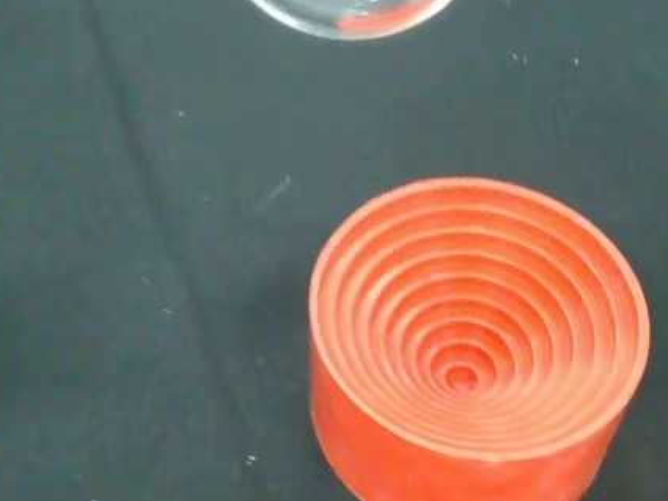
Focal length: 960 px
**Is the surface at (236, 490) less than 20cm from the camera?**
No

**Which of the surface at (621, 60) or the surface at (376, 330) is the shorter distance from the camera?**
The surface at (376, 330)

**Looking at this photo, is the surface at (338, 79) or the surface at (131, 475) farther from where the picture was taken?**
The surface at (338, 79)

**Is the surface at (93, 476) more distant from the camera than 20cm?**
Yes

**What's the z-distance of the surface at (272, 154) from the camera? Round it.**
About 36cm

